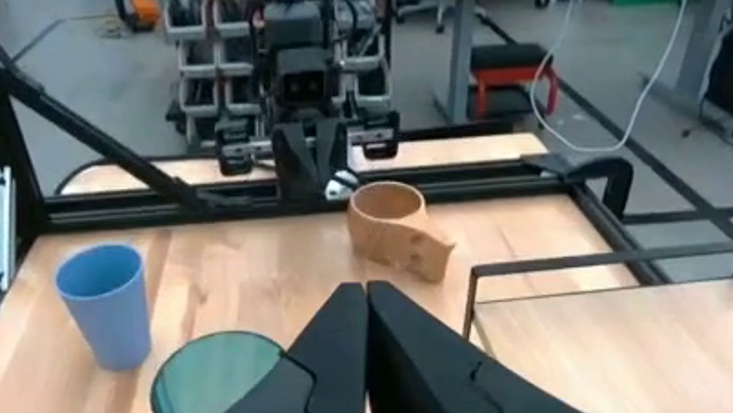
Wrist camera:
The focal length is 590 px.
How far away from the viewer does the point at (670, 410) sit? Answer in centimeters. 35.7 cm
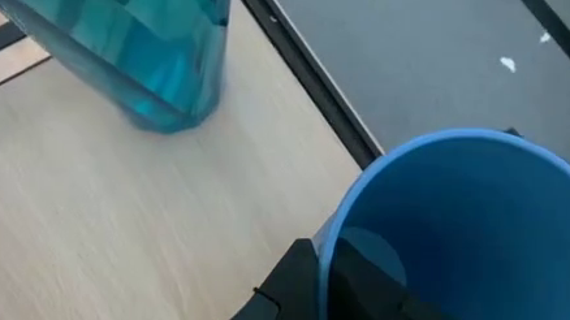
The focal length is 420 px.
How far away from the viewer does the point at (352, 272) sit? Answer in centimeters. 8.2 cm
